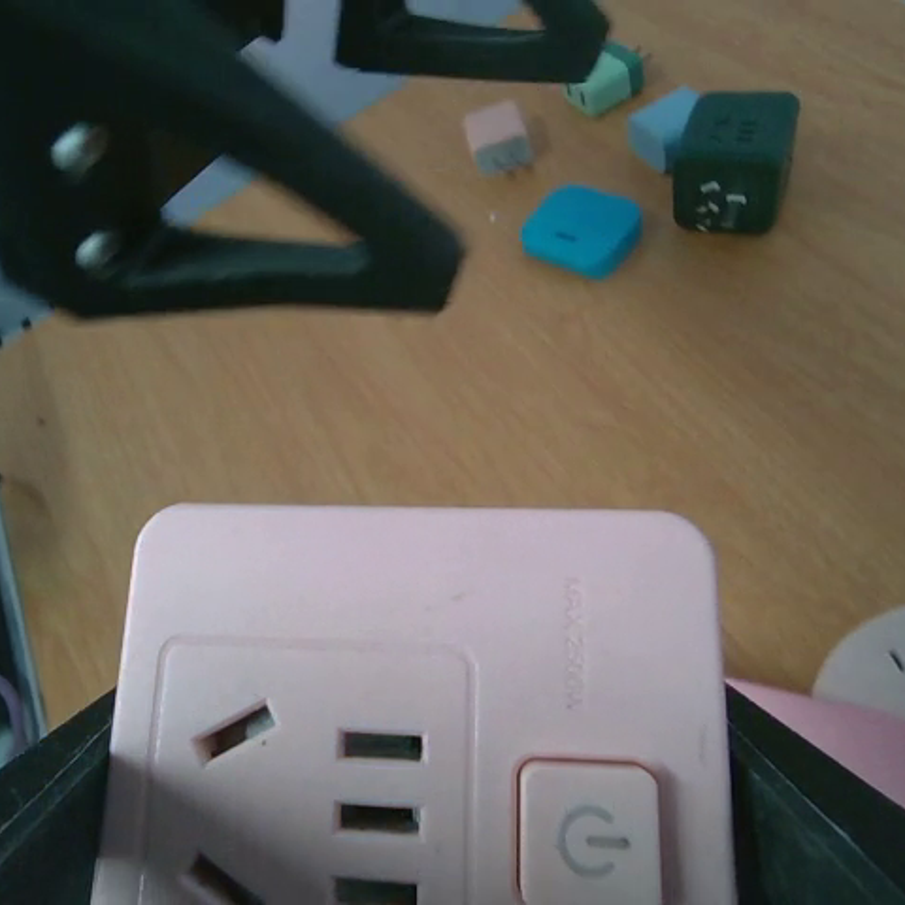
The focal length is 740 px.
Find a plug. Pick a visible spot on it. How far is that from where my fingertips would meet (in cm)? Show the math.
Where the fingertips would meet: pixel (416, 709), depth ≈ 9.5 cm
Plug: pixel (738, 142), depth ≈ 39.4 cm
Forward = object depth − fingertip depth = 39.4 − 9.5 = 29.9 cm
Right of the fingertips ≈ 17.5 cm
Down from the fingertips ≈ -19.7 cm
Straight-line distance = √(forward² + right² + down²) = √(29.9² + 17.5² + (-19.7)²) = 39.9 cm
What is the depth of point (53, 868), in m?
0.062
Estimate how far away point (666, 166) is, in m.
0.471
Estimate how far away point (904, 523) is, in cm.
32.4
